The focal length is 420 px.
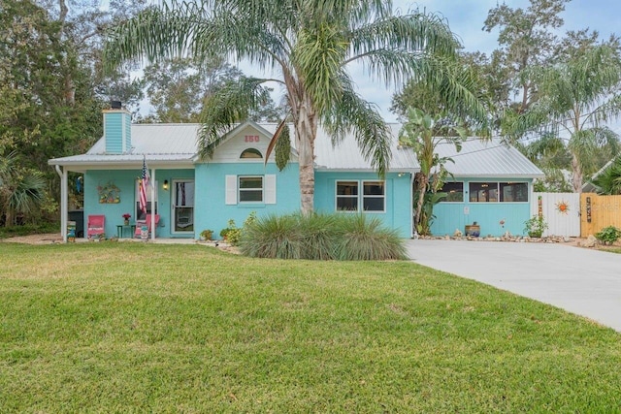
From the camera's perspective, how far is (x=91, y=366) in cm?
339

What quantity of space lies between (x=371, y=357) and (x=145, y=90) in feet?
102

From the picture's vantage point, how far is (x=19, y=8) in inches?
625

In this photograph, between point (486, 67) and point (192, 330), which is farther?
point (486, 67)

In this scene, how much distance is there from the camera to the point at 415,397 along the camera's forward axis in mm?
2988

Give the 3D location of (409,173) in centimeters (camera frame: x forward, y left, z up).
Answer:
(1445, -343, 117)

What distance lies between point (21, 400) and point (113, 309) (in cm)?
161

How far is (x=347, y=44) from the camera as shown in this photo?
31.0 ft

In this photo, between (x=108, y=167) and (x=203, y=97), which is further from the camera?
(x=203, y=97)

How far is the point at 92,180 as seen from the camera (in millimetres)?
14461

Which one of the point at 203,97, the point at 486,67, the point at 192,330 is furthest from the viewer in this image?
the point at 203,97

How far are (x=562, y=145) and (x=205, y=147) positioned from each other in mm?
14242

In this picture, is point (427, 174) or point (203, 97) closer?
point (427, 174)

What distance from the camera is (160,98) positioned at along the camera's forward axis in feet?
97.5

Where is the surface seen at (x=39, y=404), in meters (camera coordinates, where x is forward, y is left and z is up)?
(2.90, 1.88, -1.37)

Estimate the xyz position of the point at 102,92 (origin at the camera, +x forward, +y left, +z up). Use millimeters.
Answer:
(26562, 13204, 7264)

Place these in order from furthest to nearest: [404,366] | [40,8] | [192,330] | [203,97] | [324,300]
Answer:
[203,97]
[40,8]
[324,300]
[192,330]
[404,366]

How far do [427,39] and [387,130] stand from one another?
2.53m

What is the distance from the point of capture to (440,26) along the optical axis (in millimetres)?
10133

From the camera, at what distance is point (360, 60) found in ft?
34.4

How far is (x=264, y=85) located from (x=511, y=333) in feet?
35.9

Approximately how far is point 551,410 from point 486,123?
8.26m

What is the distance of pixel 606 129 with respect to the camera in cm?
1611
